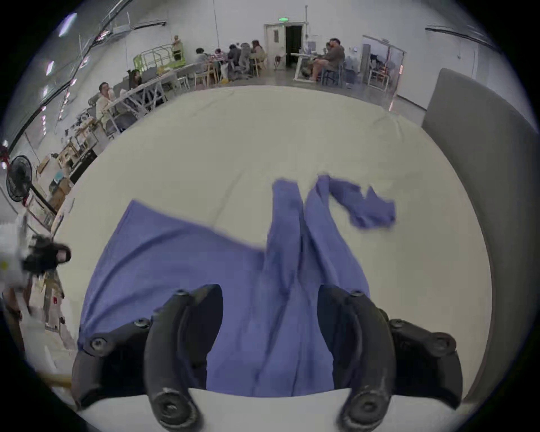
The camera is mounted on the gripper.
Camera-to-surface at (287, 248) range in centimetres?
approximately 23.1 centimetres
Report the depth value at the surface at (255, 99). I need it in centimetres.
approximately 63.6 centimetres
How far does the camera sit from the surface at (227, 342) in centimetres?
approximately 16.4 centimetres
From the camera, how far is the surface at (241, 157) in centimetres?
approximately 36.7 centimetres
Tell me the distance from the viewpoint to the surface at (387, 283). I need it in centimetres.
approximately 19.8 centimetres
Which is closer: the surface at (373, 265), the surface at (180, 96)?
the surface at (373, 265)
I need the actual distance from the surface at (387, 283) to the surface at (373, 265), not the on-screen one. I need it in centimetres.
approximately 4.0 centimetres
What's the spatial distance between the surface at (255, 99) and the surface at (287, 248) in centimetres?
approximately 73.4 centimetres
